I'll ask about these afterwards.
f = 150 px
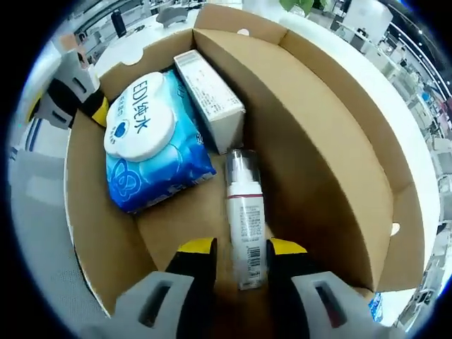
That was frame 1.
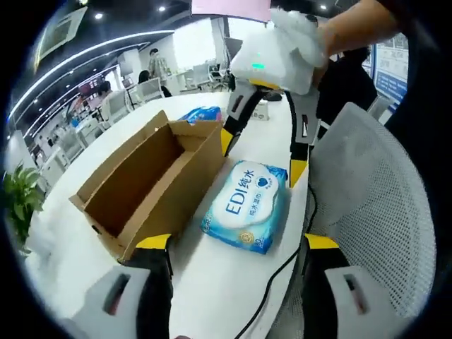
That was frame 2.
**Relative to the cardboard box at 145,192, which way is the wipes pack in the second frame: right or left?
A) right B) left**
A) right

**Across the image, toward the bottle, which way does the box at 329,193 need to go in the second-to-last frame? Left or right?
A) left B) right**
A) left

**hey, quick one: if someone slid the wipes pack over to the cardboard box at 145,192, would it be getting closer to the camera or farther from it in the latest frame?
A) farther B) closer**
A) farther

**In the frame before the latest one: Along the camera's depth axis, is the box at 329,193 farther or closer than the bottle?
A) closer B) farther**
A) closer

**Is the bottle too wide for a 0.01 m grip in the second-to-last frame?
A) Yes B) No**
A) Yes

